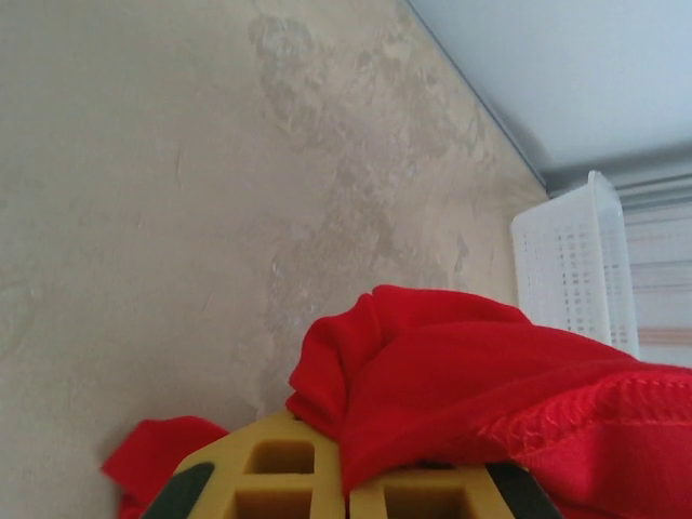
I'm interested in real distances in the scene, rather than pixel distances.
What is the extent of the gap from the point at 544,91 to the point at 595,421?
679mm

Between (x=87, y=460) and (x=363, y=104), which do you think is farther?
(x=363, y=104)

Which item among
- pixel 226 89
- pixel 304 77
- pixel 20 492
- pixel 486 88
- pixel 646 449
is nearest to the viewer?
pixel 646 449

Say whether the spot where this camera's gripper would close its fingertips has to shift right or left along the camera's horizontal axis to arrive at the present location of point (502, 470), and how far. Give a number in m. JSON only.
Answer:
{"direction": "right", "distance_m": 0.022}

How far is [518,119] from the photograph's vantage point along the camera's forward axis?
69.9cm

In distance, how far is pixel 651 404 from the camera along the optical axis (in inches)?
2.57

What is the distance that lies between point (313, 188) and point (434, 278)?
163 millimetres

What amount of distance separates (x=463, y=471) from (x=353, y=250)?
231 mm

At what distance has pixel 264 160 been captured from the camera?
0.235 m

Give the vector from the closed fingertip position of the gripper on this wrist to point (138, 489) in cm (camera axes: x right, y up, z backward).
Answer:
(-7.6, -5.2, -6.1)

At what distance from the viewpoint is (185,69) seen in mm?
202

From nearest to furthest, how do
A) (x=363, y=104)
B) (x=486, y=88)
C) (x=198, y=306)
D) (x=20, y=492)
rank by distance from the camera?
(x=20, y=492) < (x=198, y=306) < (x=363, y=104) < (x=486, y=88)

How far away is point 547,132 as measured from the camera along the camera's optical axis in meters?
0.726

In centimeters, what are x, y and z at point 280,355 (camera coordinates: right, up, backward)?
(-3.3, -5.4, -23.0)

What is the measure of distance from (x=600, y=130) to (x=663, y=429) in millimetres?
784

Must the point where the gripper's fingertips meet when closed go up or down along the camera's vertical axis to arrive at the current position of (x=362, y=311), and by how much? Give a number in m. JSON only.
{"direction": "up", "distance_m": 0.021}

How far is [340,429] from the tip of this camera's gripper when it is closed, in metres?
0.021

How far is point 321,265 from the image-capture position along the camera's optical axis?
263mm

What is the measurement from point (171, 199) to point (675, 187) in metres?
0.816

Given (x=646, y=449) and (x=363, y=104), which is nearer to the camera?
(x=646, y=449)

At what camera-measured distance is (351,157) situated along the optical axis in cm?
29.9

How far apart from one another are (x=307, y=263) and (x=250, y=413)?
0.090m

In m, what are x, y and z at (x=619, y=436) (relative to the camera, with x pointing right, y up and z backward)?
(0.045, -0.029, -0.068)

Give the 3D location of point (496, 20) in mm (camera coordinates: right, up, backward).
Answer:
(190, 290, -511)

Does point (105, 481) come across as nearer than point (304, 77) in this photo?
Yes

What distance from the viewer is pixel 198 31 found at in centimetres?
20.9

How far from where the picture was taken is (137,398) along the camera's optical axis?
0.555 feet
